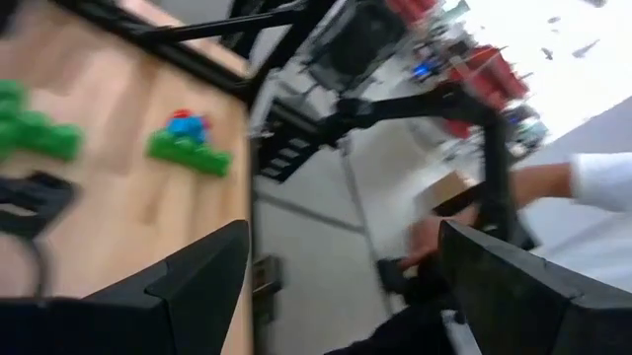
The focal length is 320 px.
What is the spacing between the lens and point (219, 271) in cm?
8.0

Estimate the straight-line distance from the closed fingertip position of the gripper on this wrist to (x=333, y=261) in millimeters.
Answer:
1882

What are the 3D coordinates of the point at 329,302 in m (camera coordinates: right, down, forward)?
(0.060, 0.652, 1.706)

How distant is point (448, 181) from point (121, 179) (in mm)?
3439

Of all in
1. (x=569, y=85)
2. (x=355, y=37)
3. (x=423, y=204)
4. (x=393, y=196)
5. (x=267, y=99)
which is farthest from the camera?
(x=569, y=85)

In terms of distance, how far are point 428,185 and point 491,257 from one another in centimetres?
398.1

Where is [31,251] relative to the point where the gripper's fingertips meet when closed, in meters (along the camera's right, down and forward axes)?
(-0.293, 0.052, 0.203)

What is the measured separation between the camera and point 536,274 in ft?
0.221

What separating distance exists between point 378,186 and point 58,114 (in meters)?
2.715

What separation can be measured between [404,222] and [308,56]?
164.0 cm

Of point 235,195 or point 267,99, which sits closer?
point 235,195

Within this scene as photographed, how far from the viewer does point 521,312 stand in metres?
0.069

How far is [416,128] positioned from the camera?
4696 mm

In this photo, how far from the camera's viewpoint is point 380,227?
8.393 feet

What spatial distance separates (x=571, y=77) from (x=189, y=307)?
5.069m

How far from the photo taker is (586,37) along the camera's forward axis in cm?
373.7

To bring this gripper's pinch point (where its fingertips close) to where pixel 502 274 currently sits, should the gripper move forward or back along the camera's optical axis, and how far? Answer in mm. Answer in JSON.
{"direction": "back", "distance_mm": 35}

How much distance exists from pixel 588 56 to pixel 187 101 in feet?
15.919

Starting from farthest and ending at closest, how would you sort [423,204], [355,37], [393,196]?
1. [423,204]
2. [393,196]
3. [355,37]

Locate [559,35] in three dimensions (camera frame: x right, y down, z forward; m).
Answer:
(2.947, -1.765, 3.863)

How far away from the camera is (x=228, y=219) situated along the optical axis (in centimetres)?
50.2

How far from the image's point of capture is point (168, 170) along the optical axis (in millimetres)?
479

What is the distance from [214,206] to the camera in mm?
499

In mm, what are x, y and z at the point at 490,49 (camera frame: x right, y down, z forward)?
(2227, -1690, 4101)

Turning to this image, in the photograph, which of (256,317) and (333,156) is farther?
(333,156)

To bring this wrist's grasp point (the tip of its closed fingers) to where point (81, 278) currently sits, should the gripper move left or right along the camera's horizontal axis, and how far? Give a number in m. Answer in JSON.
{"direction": "left", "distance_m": 0.255}

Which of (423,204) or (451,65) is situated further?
(451,65)
